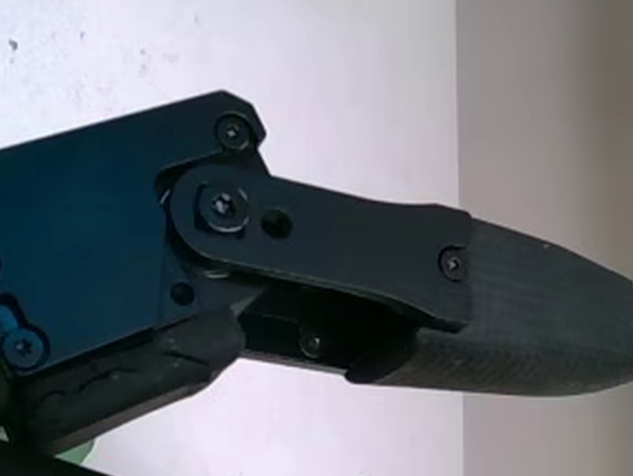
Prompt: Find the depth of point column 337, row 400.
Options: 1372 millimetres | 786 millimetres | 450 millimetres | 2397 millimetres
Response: 450 millimetres

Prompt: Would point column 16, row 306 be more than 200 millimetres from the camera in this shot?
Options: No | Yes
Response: No

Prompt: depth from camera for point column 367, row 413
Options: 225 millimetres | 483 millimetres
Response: 483 millimetres

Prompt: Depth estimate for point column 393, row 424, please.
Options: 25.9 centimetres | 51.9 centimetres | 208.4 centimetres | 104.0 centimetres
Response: 51.9 centimetres

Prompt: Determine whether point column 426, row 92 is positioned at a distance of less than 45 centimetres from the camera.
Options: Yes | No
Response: No

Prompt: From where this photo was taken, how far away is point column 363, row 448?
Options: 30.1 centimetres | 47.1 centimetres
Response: 47.1 centimetres

